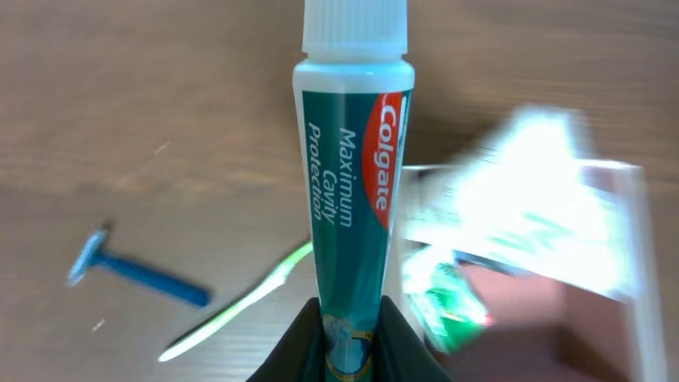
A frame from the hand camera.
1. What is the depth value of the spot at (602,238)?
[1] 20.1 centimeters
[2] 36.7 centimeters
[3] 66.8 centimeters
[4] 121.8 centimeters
[2] 36.7 centimeters
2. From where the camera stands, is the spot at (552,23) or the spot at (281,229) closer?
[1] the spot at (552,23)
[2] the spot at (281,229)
[2] the spot at (281,229)
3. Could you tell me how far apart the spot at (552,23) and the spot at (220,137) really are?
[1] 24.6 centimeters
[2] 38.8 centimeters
[2] 38.8 centimeters
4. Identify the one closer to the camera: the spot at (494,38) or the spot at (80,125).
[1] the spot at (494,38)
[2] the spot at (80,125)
[2] the spot at (80,125)
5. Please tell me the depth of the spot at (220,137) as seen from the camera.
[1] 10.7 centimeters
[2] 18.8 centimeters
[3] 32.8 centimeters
[3] 32.8 centimeters
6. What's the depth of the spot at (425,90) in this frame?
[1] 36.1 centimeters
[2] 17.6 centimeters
[1] 36.1 centimeters
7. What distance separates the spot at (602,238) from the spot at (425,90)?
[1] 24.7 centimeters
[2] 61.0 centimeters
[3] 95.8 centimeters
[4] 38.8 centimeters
[1] 24.7 centimeters
